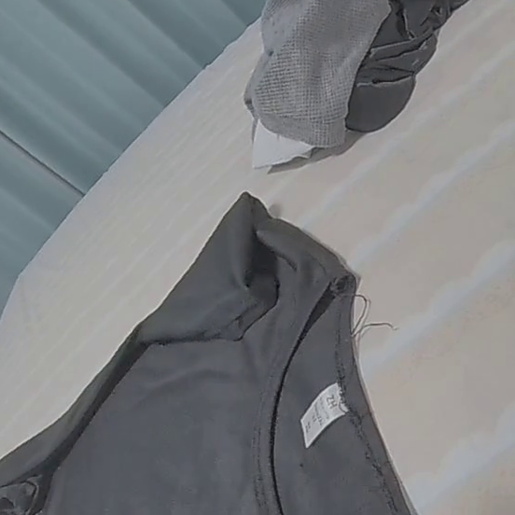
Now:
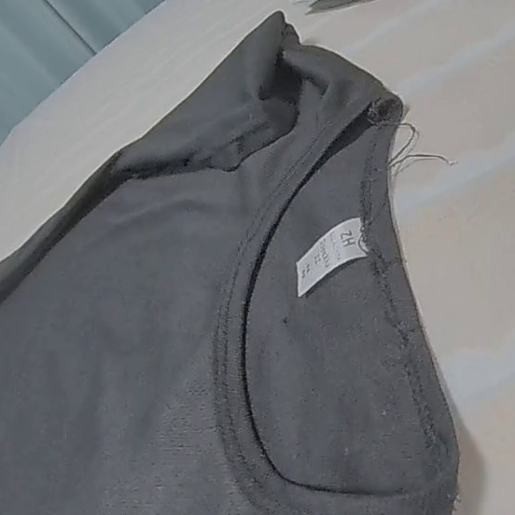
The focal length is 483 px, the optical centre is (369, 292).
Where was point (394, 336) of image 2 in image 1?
[373, 470]
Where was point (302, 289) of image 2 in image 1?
[308, 441]
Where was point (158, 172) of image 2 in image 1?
[176, 340]
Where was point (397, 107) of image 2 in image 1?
[351, 281]
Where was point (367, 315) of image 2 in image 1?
[354, 457]
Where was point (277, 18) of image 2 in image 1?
[245, 199]
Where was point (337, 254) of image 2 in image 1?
[327, 413]
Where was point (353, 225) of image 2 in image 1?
[334, 389]
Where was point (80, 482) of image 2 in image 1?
out of view
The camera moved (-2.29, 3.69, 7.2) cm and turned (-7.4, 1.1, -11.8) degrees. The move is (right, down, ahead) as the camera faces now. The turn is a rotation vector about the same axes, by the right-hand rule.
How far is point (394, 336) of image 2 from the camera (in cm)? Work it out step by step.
Same point in image 1: (373, 470)
Lens distortion: too large to triangulate
Depth by eye ≈ 14.2 cm
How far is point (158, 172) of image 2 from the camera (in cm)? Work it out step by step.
Same point in image 1: (176, 340)
Lens distortion: too large to triangulate
Depth by eye ≈ 29.4 cm
